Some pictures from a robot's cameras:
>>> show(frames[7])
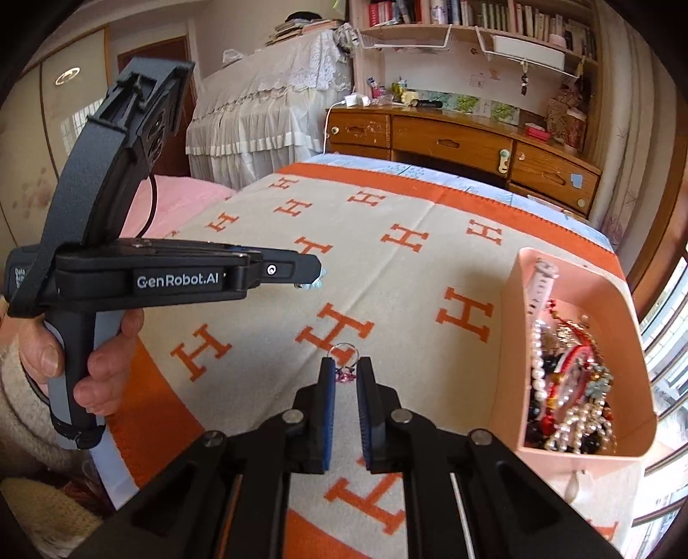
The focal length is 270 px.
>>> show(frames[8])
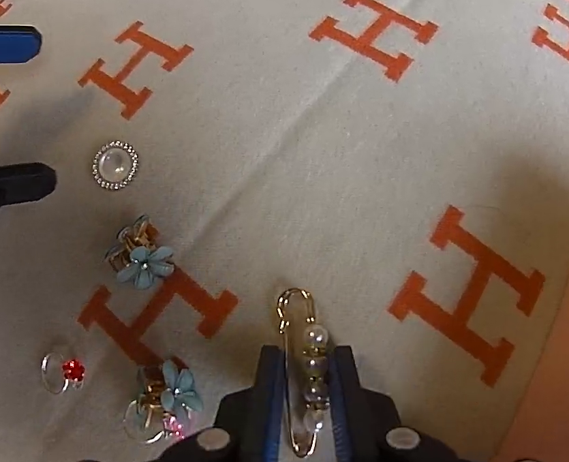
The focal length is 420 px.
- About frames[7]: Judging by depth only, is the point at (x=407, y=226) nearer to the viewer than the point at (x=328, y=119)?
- Yes.
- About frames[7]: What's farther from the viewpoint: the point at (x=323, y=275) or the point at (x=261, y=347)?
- The point at (x=323, y=275).
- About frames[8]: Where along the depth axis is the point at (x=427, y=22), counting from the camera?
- 167mm.
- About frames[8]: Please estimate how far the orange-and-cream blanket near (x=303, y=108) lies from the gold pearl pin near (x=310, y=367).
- 95mm.
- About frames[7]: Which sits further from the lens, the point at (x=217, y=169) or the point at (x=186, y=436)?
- The point at (x=217, y=169).
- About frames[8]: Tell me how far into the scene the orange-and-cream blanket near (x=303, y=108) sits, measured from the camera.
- 157mm.
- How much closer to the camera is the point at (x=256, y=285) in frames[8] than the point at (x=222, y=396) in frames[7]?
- 26mm.
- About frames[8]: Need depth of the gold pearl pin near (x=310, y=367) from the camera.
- 125mm.
